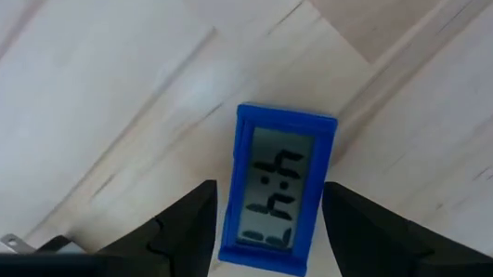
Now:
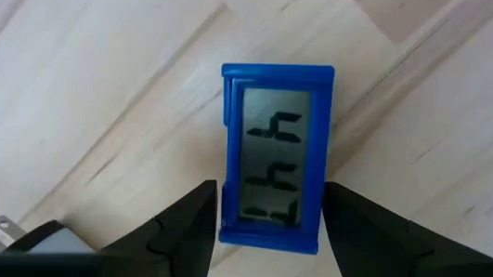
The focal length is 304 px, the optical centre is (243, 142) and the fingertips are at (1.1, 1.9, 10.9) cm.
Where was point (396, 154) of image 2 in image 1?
[375, 160]
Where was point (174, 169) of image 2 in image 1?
[172, 182]
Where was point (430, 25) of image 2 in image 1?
[399, 46]
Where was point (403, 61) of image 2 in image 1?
[377, 78]
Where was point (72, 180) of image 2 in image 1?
[77, 196]
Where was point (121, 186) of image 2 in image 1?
[123, 200]
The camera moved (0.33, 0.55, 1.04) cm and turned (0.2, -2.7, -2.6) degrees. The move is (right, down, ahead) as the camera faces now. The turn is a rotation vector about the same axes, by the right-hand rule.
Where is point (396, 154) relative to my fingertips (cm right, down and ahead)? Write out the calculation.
Same point in image 1: (375, 160)
Lens distortion: small
Without the rotation = (375, 160) rotated by (-0.2, 2.7, 2.6) degrees = (391, 168)
Disparity in y = 168 − 154 = 14 px
Pixels from centre = 168 − 142 = 26 px
Depth = (focal length × move down − pixels from centre × move ahead) / disparity = (304 × 0.55 − 26 × 1.04) / 14 = (167.2 − 27.04) / 14 = 140.16 / 14 = 10.0 cm
Right of the camera = (x − centre x) × depth / focal length = (396 − 243) × 10.0 / 304 = 5.0 cm
Down from the camera = (y − centre y) × depth / focal length = (154 − 142) × 10.0 / 304 = 0.4 cm
Offset = (right, down, depth) − fingertips = (5.0, 0.4, 10.0) − (1.1, 1.9, 10.9) = (3.9, -1.5, -0.9) cm
Between the fingers? maybe
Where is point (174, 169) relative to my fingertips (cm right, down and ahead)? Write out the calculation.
Same point in image 1: (172, 182)
Lens distortion: small, but the parallax is too slight for a reliable depth
Depth by eye ≈ 12.2 cm
Right of the camera = (x − centre x) × depth / focal length = (174 − 243) × 12.2 / 304 = -2.8 cm
Down from the camera = (y − centre y) × depth / focal length = (169 − 142) × 12.2 / 304 = 1.1 cm
Offset = (right, down, depth) − fingertips = (-2.8, 1.1, 12.2) − (1.1, 1.9, 10.9) = (-3.9, -0.8, 1.3) cm
Between the fingers? maybe
